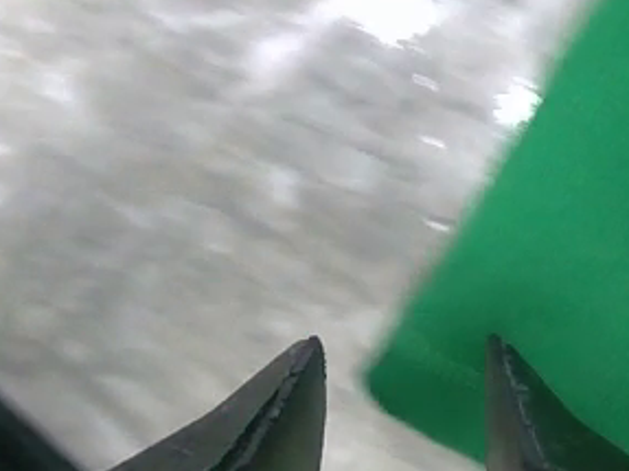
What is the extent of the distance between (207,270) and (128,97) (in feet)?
0.134

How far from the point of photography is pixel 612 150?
0.137m

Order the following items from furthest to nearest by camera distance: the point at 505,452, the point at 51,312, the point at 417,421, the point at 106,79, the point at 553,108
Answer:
1. the point at 51,312
2. the point at 106,79
3. the point at 417,421
4. the point at 553,108
5. the point at 505,452

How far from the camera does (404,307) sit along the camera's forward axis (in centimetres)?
17.1

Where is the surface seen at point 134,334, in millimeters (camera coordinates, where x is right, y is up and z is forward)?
(-42, -24, 211)

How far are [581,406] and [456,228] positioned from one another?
0.130 ft

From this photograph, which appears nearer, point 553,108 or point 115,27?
point 553,108

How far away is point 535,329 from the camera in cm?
15.1

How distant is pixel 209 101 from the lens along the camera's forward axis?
183 mm

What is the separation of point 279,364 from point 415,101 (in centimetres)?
5.6

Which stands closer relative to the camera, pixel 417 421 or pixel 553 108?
pixel 553 108

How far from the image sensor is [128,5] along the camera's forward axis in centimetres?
18.8

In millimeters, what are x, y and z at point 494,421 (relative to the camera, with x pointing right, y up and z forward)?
(28, -29, 133)

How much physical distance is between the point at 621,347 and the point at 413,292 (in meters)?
0.043

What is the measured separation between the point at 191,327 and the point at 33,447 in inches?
2.81

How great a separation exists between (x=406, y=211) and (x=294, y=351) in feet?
0.127

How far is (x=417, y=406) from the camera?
6.87 inches

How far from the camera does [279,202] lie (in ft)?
0.591

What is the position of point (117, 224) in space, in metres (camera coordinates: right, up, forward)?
(-0.044, 0.002, 0.205)

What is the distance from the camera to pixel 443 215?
16.1 centimetres

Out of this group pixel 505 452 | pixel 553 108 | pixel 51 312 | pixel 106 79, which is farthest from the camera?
pixel 51 312

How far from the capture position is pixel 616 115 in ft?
0.446

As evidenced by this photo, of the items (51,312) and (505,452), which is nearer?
(505,452)
